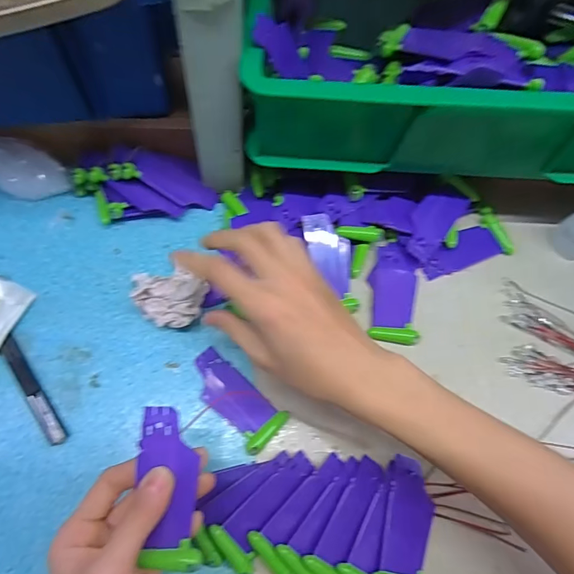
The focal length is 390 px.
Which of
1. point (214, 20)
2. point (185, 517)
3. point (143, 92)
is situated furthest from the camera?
point (143, 92)

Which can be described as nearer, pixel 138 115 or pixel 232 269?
pixel 232 269

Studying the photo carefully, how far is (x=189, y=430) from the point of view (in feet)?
0.996

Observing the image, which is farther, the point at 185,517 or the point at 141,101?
the point at 141,101

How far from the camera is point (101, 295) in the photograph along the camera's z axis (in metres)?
0.350

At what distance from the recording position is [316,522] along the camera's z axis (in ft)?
0.899

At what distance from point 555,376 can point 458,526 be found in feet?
0.492

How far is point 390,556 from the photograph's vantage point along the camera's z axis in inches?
10.73

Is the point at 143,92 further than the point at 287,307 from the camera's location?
Yes

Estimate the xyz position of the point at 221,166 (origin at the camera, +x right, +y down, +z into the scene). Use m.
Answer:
(-0.062, -0.110, 0.368)

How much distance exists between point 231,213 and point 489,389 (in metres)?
0.277

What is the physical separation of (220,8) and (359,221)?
19.7 cm

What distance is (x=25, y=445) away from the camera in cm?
28.8

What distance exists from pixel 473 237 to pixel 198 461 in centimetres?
32.4

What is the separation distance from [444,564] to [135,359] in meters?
0.288

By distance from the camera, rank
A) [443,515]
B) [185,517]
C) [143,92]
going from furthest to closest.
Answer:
[143,92], [443,515], [185,517]

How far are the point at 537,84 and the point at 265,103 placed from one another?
18.0 centimetres

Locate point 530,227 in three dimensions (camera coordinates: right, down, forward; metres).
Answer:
(0.229, -0.054, 0.405)

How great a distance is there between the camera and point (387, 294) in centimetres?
36.7

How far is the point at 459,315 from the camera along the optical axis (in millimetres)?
373

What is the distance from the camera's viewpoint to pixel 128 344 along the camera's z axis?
332mm

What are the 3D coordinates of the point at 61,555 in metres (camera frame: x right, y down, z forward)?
(-0.122, 0.146, 0.191)

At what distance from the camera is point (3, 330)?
31.4 cm
